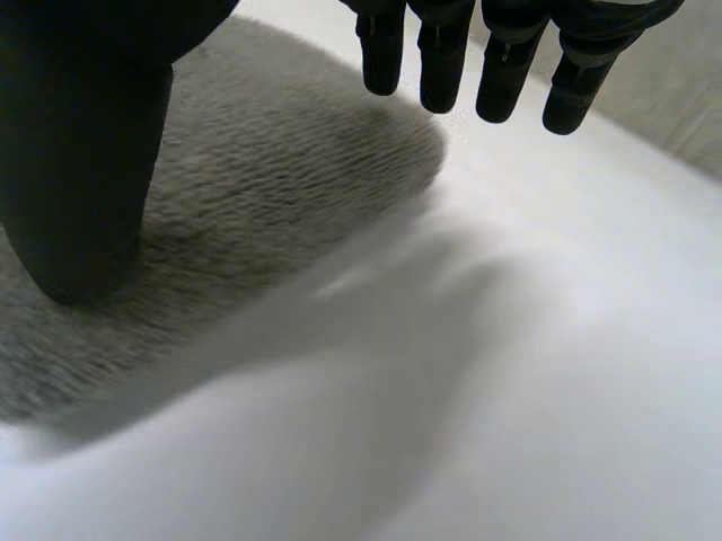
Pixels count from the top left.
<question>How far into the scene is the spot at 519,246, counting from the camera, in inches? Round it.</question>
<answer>10 in.</answer>
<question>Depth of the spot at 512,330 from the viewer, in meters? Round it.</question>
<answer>0.19 m.</answer>
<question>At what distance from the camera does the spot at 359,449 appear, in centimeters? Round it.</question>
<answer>13 cm.</answer>
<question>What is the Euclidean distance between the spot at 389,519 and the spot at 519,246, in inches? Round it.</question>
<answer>7 in.</answer>
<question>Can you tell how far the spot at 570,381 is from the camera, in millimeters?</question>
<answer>175 mm.</answer>
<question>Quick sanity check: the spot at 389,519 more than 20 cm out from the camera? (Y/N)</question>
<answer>N.</answer>
